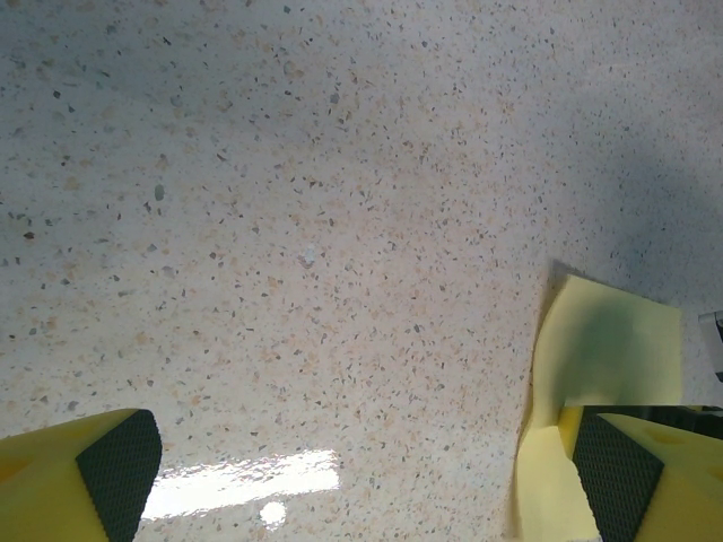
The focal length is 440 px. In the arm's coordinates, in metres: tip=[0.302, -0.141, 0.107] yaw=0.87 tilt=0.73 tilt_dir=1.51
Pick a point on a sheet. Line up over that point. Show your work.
Sheet: at (609, 349)
Going straight down, the gripper lands at: (224, 346)
Offset right in the picture: about 0.294 m
Offset up in the picture: about -0.041 m
Picture right, in the arm's axes = (cos(yaw), sin(yaw)) = (cos(0.87), sin(0.87)) = (0.645, 0.764)
Picture up, in the arm's axes = (-sin(yaw), cos(yaw)) = (-0.764, 0.645)
Move = offset right * picture right + offset up * picture up = 0.294 * (0.645, 0.764) + (-0.041) * (-0.764, 0.645) = (0.221, 0.198) m
Goal = tip + move = (0.302, -0.141) + (0.221, 0.198) = (0.523, 0.057) m
Length of the move = sqrt(0.221^2 + 0.198^2) = 0.297 m
Lined up before moving (within 0.02 m)? 0.297 >= 0.02, so no
